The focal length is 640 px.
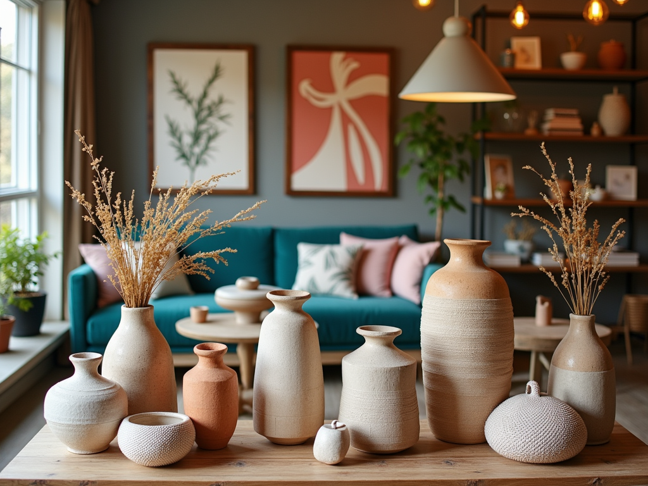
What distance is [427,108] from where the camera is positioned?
4.46m

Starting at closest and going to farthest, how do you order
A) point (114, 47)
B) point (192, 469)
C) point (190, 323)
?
point (192, 469), point (190, 323), point (114, 47)

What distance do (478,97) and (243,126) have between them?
2268mm

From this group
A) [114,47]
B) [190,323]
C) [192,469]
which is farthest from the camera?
[114,47]

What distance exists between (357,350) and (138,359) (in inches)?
20.0

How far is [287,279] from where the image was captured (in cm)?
455

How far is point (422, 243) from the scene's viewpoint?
4469 mm

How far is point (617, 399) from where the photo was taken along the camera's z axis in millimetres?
3639

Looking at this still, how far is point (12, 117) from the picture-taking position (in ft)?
13.3

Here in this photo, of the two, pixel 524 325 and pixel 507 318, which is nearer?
pixel 507 318

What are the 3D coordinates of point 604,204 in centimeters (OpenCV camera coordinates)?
(200, -27, 459)

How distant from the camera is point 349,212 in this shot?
4.98 m

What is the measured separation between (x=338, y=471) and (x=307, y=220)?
12.0 ft

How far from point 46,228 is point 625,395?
379 centimetres

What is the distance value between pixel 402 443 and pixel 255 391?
355 millimetres

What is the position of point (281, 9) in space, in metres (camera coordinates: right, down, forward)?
(-0.32, -1.74, 4.80)

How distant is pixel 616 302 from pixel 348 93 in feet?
8.86

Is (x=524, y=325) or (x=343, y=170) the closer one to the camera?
(x=524, y=325)

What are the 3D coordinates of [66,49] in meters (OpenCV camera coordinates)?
(-1.73, -1.30, 4.33)

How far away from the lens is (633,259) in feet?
15.5

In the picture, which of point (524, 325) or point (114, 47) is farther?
point (114, 47)

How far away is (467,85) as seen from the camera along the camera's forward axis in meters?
2.69

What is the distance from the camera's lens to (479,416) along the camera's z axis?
151 cm
